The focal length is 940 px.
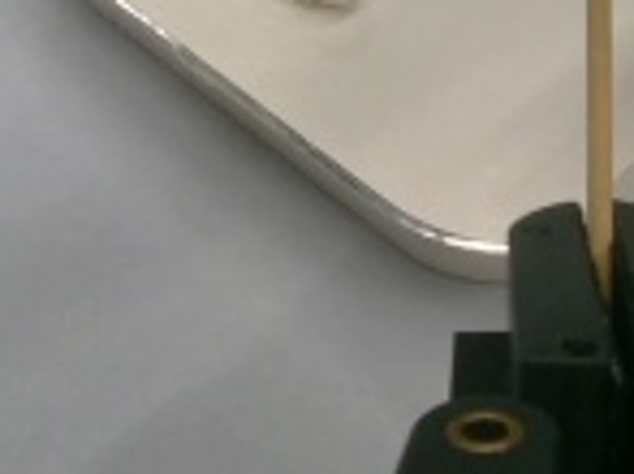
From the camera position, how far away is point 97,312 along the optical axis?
0.17 metres

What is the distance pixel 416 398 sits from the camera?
6.03 inches

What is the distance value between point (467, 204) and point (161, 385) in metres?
0.06

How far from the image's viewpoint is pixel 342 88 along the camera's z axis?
0.641 ft

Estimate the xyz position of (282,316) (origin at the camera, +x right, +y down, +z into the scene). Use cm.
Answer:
(-0.5, 1.4, 16.4)

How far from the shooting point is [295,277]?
0.17m

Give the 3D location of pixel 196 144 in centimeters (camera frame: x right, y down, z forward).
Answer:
(-2.2, -1.8, 18.8)

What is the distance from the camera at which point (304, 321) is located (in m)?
0.16

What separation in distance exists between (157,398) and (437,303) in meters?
0.05

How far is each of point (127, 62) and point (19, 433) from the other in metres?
0.08

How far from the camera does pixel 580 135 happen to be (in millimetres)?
188

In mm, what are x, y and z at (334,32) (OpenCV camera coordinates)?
(4, -45, 207)

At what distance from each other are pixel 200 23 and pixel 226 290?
0.07 meters

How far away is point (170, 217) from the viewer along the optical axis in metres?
0.18

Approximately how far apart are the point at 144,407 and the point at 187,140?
58 mm

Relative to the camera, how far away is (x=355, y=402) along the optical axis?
0.503ft

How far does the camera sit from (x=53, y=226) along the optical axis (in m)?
0.18
